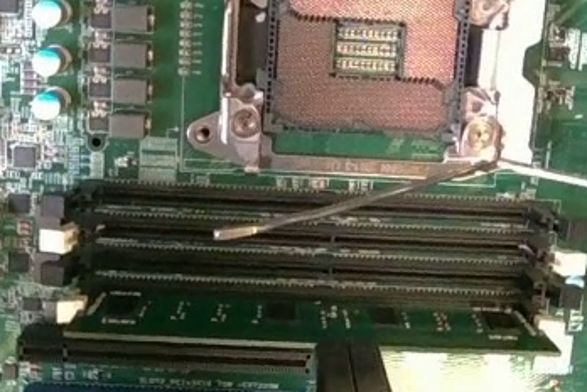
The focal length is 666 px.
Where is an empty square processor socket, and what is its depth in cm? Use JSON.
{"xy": [363, 51], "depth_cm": 19.9}
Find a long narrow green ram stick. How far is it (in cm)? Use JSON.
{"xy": [309, 321], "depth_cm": 19.1}
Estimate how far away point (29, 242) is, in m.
0.20
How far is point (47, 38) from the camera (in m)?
0.20
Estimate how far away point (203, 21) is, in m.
0.20
